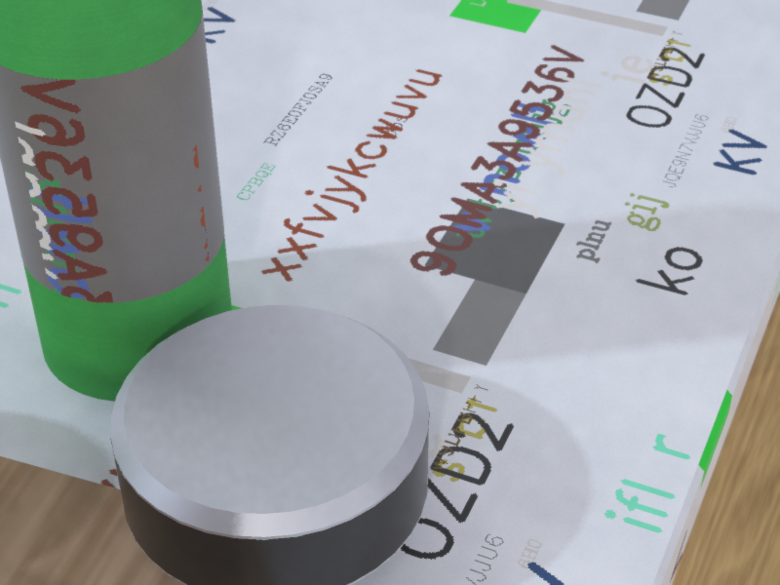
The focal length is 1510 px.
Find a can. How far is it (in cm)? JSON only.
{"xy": [272, 448], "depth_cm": 38.9}
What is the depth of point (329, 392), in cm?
40.4
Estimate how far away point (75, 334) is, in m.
0.439
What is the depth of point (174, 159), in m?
0.405
